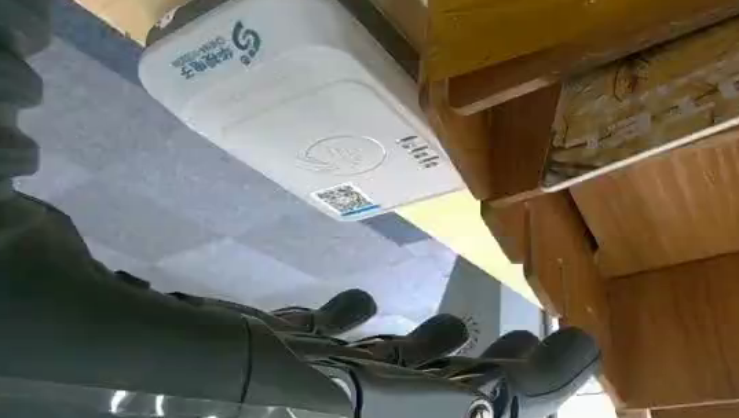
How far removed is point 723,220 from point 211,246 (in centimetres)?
219.9

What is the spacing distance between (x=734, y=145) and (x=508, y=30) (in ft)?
0.29

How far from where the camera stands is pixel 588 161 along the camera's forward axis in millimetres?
95

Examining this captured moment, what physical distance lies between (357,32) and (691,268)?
145 mm

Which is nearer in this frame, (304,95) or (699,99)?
(699,99)

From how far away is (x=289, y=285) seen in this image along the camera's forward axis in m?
2.58

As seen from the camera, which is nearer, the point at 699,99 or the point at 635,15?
the point at 699,99

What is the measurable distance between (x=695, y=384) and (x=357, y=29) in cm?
16.2

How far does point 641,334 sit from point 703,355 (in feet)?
0.07

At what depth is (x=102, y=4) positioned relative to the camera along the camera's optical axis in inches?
8.66

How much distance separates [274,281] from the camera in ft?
8.35

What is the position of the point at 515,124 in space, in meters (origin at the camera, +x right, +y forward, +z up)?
(0.041, 0.164, 0.024)

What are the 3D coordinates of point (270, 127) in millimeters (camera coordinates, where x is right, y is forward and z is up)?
(-36, 225, 30)

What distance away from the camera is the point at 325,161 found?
243mm

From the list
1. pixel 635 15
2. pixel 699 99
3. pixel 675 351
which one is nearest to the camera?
pixel 699 99

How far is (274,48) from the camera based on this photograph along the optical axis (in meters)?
0.19

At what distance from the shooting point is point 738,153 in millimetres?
172

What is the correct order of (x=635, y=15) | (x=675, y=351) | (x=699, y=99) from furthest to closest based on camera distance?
(x=675, y=351) > (x=635, y=15) > (x=699, y=99)

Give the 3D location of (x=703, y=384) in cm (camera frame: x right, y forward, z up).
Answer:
(11.2, 18.8, -5.9)

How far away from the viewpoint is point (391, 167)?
9.52 inches

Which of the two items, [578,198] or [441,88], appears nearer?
[441,88]

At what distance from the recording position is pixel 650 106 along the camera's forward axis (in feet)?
0.32

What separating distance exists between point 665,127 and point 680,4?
4.0 centimetres
